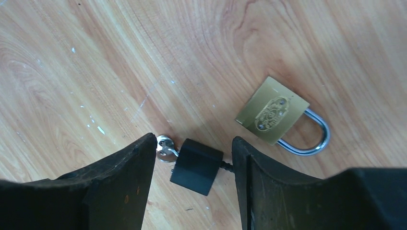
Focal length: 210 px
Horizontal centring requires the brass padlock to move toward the left.
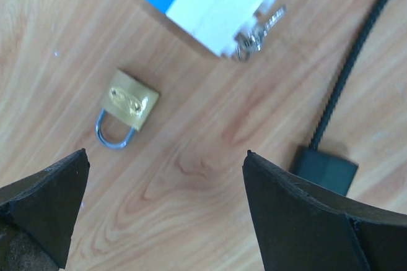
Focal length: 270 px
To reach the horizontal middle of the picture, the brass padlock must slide right.
